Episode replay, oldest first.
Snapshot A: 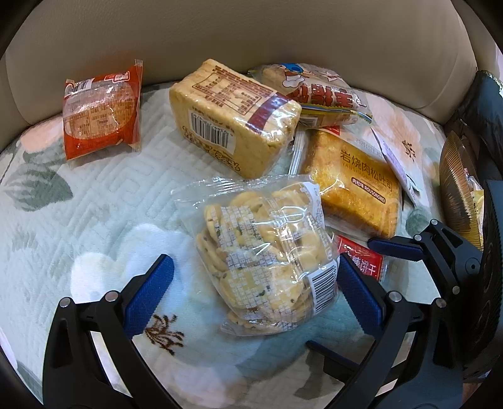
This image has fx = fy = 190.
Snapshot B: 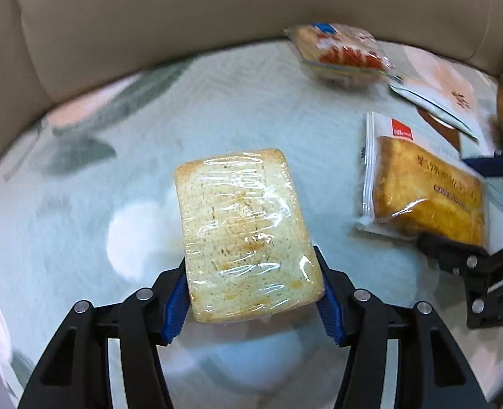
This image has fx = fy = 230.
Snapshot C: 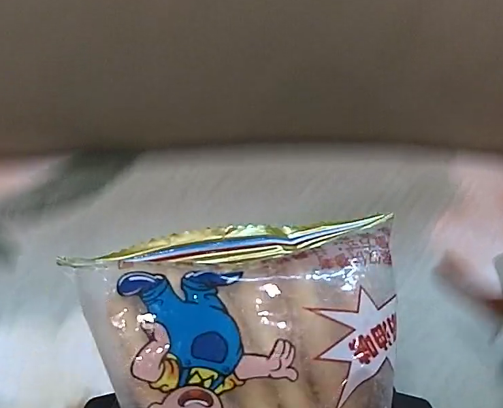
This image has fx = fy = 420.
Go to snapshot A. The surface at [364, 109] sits 12.2cm from the camera.
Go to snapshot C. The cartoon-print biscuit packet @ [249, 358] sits 7.9cm from the camera.
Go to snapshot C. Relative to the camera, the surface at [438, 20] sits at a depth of 25.9cm.
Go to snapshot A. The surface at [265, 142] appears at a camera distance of 8.8cm.
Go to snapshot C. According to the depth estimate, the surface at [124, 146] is 29.2cm from the camera.
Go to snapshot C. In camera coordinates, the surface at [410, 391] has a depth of 19.3cm.
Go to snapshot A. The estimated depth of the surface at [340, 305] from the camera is 11.9cm.
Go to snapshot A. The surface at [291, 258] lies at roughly 8.5cm from the camera.
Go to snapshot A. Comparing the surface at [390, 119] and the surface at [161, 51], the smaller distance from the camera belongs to the surface at [161, 51].
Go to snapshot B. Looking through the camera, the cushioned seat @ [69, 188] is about 15.3cm away.
